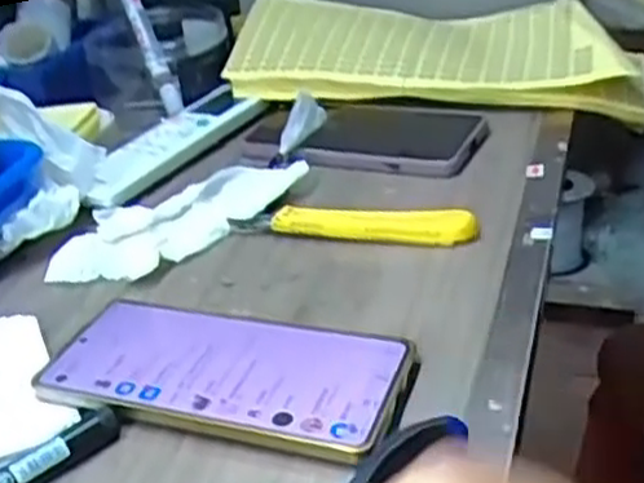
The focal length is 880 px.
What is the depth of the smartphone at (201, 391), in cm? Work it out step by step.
Edges: (48, 362), (394, 410)
Actual size across the line of sight ≈ 16.0 cm
Size in the image = sqrt((394 - 48)^2 + (410 - 362)^2) = 349 px
Depth = focal length * actual size / size in the image = 880 * 16.0 / 349 = 40.3 cm
